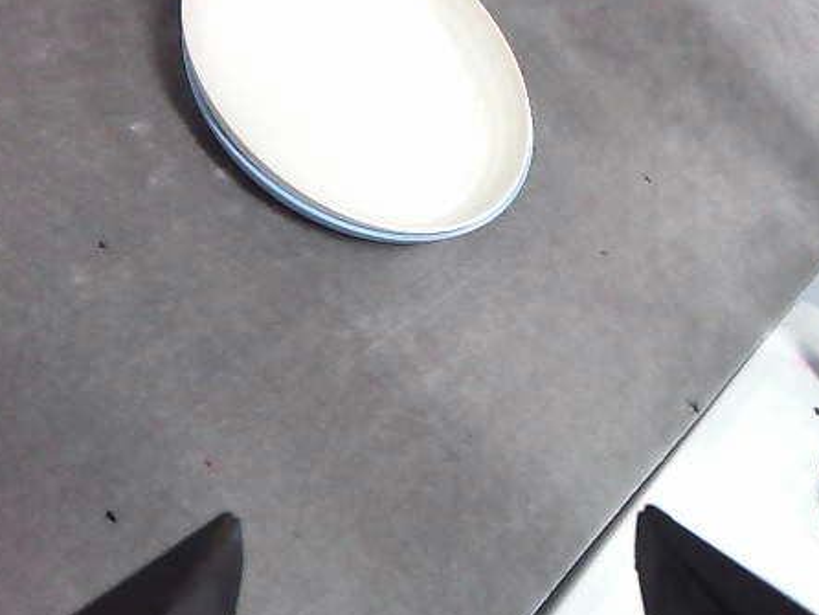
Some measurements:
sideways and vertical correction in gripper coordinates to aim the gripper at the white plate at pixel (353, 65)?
Left: 0.053 metres, then up: 0.047 metres.

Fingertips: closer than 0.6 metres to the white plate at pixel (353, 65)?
Yes.

